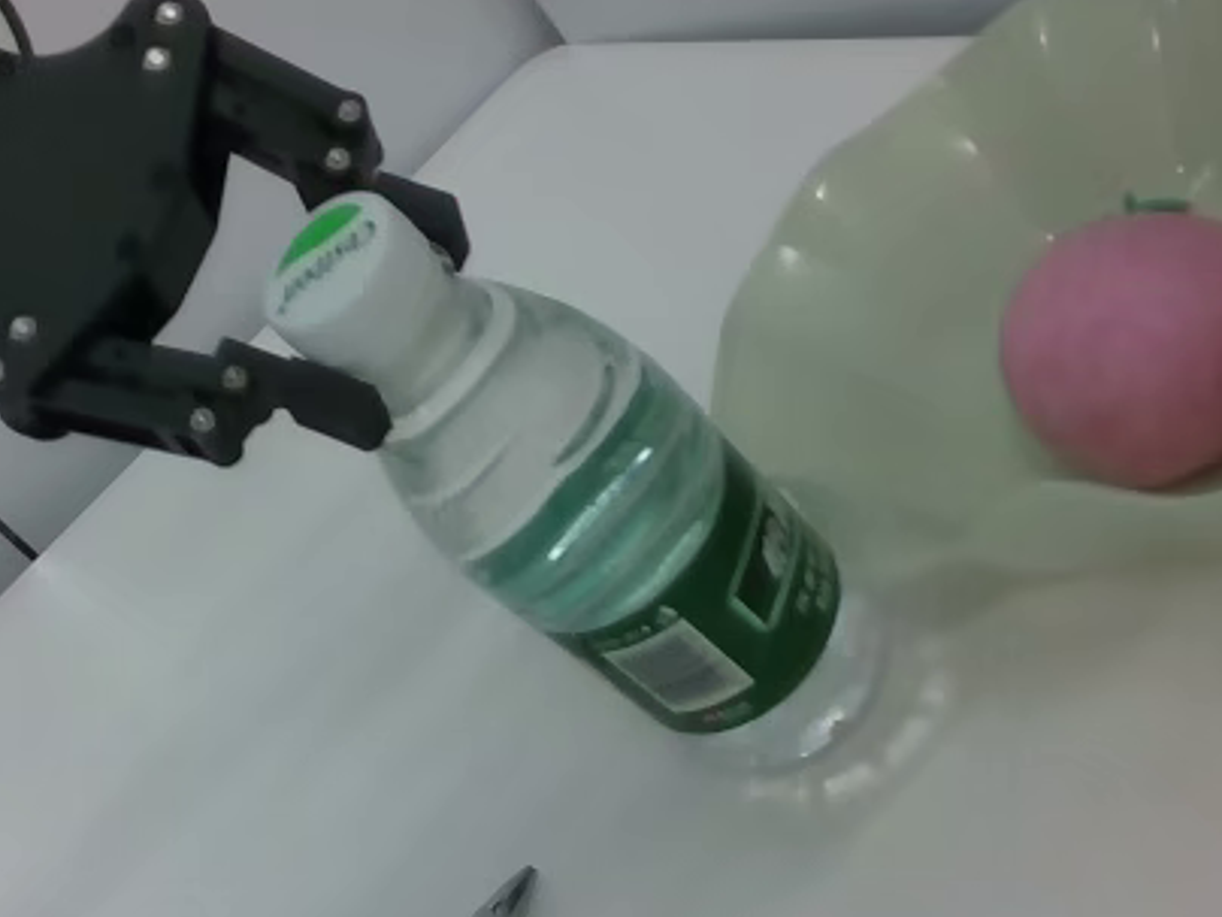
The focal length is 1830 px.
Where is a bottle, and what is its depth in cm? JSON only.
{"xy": [552, 458], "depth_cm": 37.1}
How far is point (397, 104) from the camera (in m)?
0.88
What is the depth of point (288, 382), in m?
0.35
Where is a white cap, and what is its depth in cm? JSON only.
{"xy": [361, 282], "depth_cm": 35.4}
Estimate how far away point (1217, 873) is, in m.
0.36
